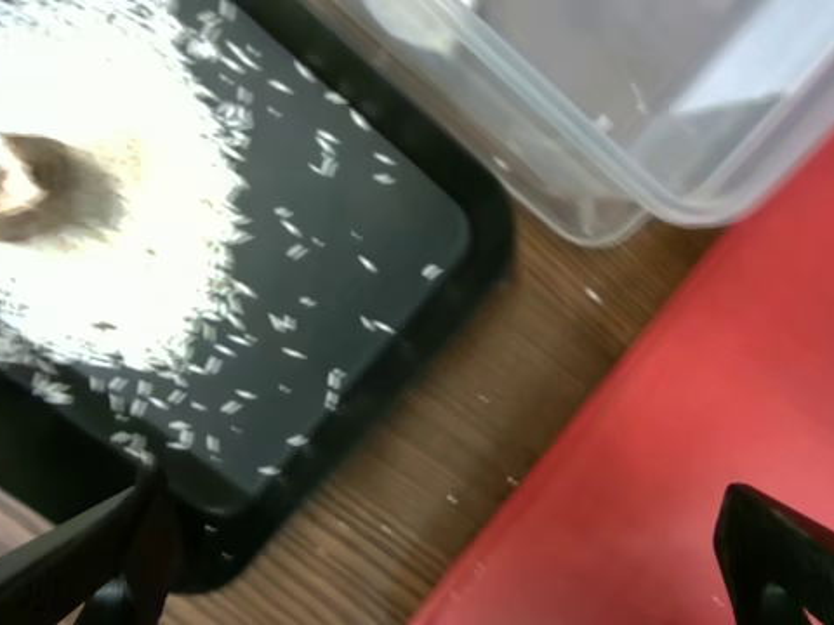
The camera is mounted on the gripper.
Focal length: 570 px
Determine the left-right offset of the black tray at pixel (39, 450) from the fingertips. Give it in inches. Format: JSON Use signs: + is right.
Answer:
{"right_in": -6.0}
